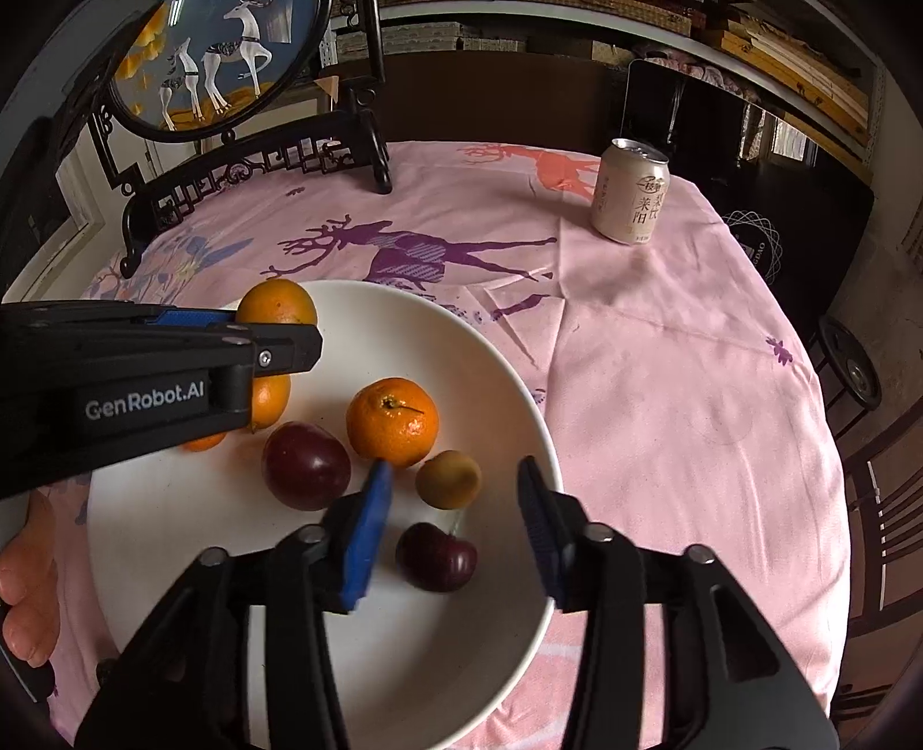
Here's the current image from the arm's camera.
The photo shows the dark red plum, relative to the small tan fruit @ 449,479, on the left.
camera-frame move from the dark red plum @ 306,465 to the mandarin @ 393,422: 1.4 inches to the right, 0.7 inches up and 0.4 inches forward
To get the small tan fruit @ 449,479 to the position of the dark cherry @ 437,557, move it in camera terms 0.1 inches to the left, 0.9 inches down and 0.9 inches back.
